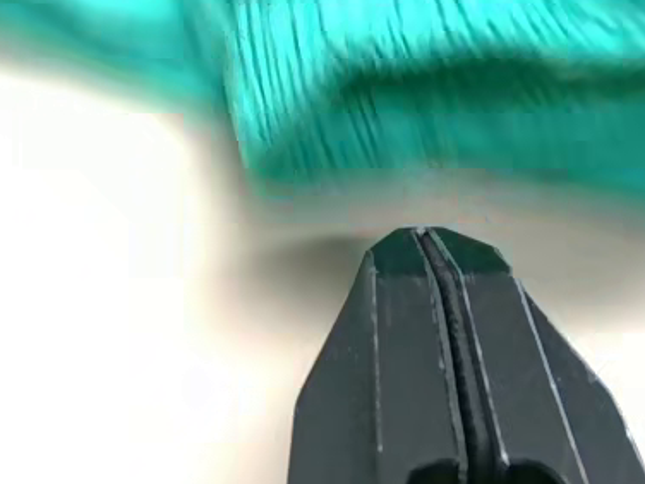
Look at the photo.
the point at (297, 292) depth estimate = 0.10 m
camera range to the point at (524, 186) = 0.11 m
the point at (604, 30) camera range = 0.08 m
the point at (275, 182) camera depth = 0.10 m
the point at (364, 260) depth estimate = 0.08 m
distance camera to the point at (536, 31) = 0.08 m
the point at (618, 64) distance from viewpoint = 0.08 m
